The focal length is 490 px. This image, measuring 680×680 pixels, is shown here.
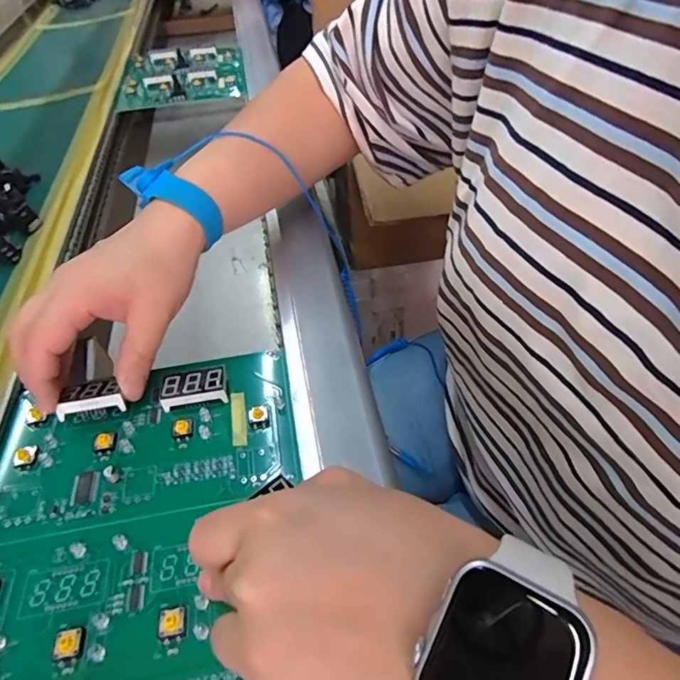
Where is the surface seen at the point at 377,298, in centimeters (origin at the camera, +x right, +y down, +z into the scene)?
(6.0, -6.7, 78.4)

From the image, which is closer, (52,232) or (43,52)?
(52,232)

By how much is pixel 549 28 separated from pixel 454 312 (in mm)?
144

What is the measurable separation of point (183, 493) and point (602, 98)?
265 mm

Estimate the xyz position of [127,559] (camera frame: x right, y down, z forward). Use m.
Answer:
(-0.103, 0.107, 0.237)

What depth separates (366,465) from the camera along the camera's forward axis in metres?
0.26

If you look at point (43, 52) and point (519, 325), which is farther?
point (43, 52)

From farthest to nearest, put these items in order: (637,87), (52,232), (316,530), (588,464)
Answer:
1. (52,232)
2. (588,464)
3. (637,87)
4. (316,530)

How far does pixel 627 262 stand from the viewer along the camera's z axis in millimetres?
186

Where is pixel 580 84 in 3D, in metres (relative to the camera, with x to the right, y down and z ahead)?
(0.097, -0.104, 0.198)

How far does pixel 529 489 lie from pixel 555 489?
0.03m

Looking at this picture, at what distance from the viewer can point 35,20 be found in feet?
2.87

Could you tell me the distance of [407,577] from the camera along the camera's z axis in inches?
5.68

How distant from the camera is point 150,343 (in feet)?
0.95

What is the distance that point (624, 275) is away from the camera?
0.19m

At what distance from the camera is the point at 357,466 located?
0.26 m

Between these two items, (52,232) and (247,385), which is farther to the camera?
(52,232)

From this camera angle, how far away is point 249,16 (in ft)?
2.96

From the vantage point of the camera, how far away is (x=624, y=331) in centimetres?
18.8

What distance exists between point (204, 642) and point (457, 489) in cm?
28.2

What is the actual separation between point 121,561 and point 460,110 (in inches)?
12.09

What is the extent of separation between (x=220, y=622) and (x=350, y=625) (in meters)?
0.06

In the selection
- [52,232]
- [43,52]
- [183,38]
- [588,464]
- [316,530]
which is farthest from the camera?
[183,38]
